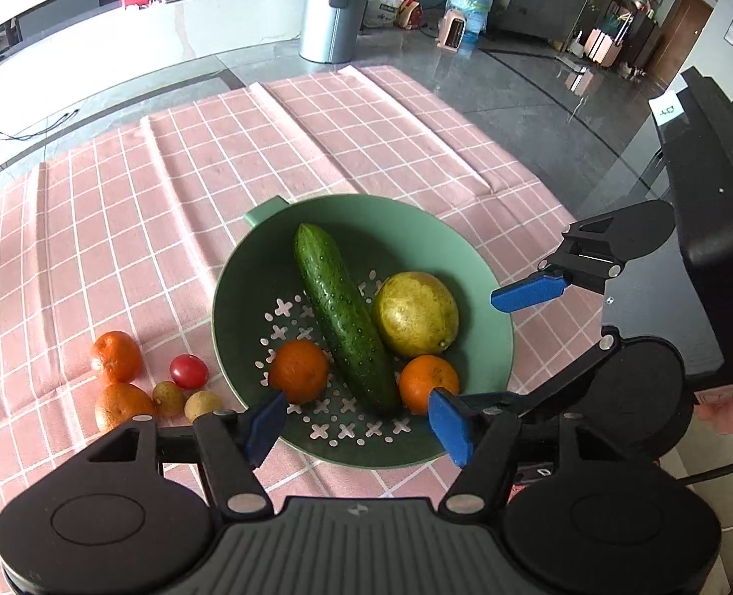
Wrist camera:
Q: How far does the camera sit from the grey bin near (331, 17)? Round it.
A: 115 centimetres.
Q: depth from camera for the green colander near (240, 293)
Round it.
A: 24 centimetres.
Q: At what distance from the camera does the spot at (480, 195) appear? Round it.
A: 42 centimetres.
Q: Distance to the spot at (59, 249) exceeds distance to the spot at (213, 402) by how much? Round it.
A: 5 centimetres.
